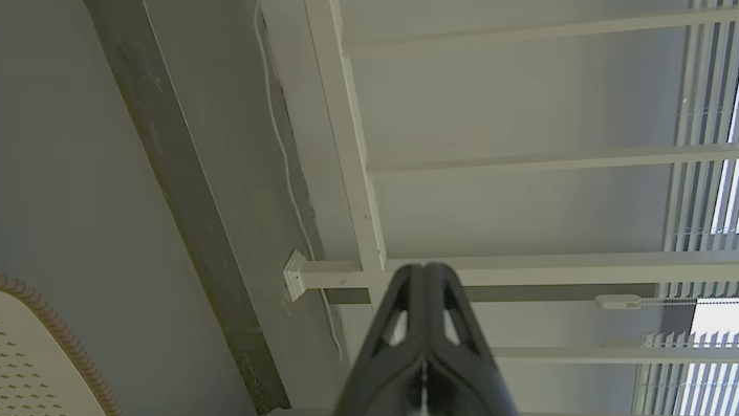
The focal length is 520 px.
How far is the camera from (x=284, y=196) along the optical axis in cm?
96.2

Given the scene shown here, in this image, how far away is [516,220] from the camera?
3.548 ft

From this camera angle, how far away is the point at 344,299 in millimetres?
1181

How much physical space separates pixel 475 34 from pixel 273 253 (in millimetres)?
487

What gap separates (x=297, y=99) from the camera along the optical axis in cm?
104.2

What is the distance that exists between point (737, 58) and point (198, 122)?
0.78 metres

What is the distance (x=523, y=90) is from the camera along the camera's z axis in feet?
3.13

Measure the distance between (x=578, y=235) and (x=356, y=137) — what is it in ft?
1.84

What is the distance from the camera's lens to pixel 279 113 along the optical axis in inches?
38.51

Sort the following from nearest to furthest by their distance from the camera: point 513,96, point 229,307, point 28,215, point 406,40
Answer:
1. point 28,215
2. point 406,40
3. point 229,307
4. point 513,96

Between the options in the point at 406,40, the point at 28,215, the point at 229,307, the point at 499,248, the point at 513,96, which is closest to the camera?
the point at 28,215

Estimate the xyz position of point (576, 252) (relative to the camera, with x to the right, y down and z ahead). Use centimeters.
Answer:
(45.3, 9.5, 108.5)

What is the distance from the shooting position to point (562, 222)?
1061 millimetres

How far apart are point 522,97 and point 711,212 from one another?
0.39 metres

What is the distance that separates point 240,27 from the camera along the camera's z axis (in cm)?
84.3

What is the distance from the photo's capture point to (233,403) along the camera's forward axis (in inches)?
34.21

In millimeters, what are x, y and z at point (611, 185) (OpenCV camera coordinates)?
(486, -46, 998)

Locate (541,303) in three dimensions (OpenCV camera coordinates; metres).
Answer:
(0.384, 0.211, 1.102)

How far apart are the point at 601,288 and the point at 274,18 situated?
2.693 ft

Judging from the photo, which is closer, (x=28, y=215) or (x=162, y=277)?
(x=28, y=215)

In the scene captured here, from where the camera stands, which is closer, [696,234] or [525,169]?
[525,169]

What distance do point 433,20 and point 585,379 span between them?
782 millimetres

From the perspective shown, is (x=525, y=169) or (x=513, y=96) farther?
(x=513, y=96)
